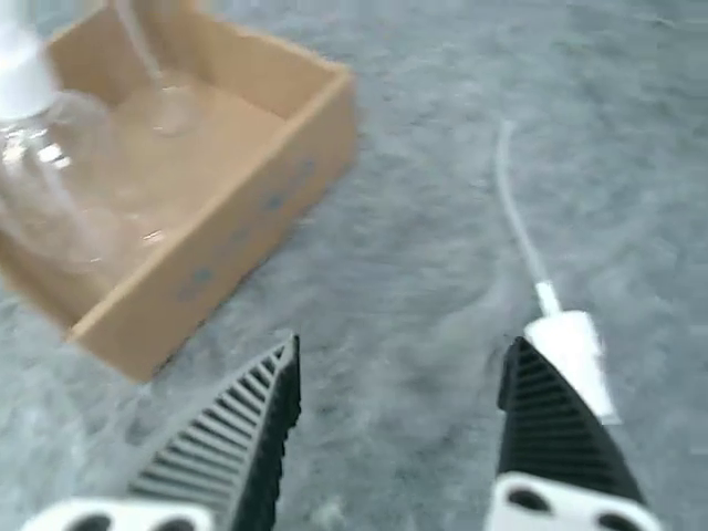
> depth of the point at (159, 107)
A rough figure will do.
30 centimeters
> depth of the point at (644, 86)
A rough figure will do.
27 centimeters
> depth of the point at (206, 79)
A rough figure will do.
30 centimeters
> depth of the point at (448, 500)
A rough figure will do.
18 centimeters
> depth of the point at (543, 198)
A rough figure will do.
24 centimeters
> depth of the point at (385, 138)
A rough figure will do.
27 centimeters
